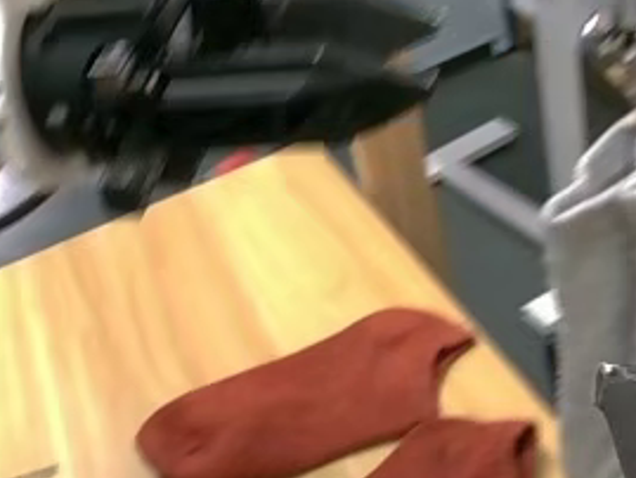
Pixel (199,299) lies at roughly 0.616 m from the camera.
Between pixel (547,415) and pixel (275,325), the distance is 0.183 m.
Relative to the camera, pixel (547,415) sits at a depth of 0.461 m.
